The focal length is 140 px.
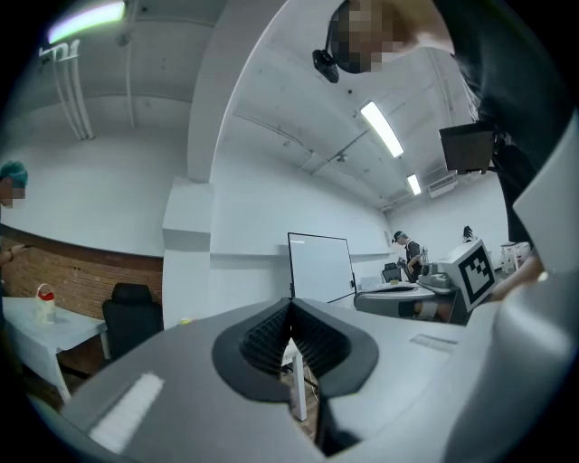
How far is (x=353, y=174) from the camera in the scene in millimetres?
2713

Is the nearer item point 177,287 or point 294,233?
point 177,287

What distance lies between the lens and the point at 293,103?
147.2 centimetres

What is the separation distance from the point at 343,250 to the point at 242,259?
4.907 feet

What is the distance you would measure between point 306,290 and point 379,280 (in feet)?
5.848

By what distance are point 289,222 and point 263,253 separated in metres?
0.605

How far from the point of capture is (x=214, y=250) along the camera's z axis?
1234 millimetres

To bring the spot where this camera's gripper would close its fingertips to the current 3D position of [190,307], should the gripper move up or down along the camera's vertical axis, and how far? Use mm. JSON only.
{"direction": "down", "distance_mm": 599}

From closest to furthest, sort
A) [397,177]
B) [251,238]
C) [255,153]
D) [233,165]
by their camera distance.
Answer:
[251,238] < [233,165] < [255,153] < [397,177]

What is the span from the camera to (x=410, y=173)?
277.7 cm

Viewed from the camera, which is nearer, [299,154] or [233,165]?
[233,165]

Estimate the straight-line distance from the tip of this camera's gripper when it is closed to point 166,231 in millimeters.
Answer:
1261

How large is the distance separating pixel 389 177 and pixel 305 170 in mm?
2335

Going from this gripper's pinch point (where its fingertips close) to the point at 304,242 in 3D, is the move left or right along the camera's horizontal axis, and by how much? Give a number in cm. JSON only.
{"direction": "right", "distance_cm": 18.4}

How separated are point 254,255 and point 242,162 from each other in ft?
4.342

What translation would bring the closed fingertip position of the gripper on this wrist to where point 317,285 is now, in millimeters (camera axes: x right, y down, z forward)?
(342, 610, 1442)

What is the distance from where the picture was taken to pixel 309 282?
149.8cm

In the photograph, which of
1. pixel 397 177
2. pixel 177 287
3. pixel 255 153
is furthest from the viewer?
pixel 397 177

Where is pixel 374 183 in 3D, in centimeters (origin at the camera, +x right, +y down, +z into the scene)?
(228.3, -125.1, 316.2)

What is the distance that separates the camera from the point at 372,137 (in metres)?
1.890

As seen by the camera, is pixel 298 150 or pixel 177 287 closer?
pixel 177 287

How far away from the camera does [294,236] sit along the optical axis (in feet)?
5.268

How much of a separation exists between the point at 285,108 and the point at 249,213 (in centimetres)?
157.1

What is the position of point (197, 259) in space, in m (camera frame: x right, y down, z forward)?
(-0.813, 0.267, 1.073)

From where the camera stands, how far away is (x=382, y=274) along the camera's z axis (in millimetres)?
3054

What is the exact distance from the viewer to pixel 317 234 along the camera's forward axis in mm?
2113

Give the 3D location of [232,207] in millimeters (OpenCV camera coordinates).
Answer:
(-654, -262, 1494)
